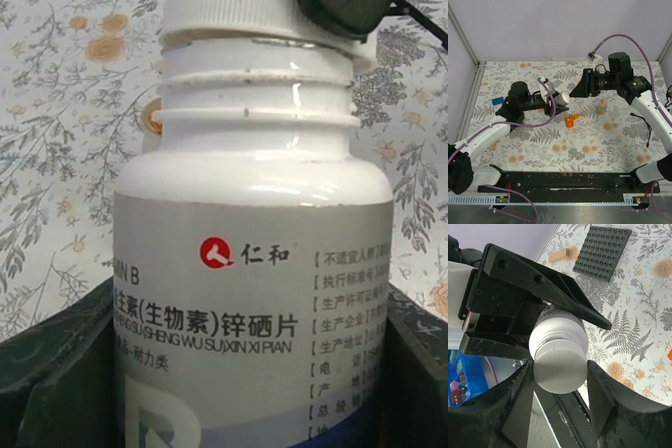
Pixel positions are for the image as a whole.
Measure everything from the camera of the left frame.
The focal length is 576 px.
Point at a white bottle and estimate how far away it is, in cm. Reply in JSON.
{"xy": [249, 279], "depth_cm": 8.3}
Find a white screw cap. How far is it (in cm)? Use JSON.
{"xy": [236, 5], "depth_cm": 8.7}
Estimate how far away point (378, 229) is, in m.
0.094
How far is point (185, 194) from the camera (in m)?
0.084
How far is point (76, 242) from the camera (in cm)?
45.2
